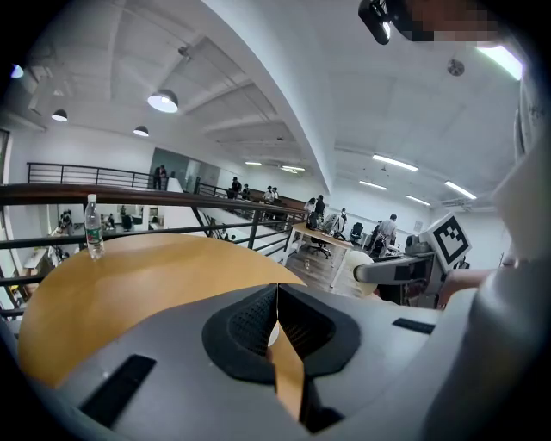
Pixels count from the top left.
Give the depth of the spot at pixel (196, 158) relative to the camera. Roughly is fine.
530 cm
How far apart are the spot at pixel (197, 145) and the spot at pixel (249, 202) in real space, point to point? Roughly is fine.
611 cm
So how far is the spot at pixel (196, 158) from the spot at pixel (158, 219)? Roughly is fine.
327 cm
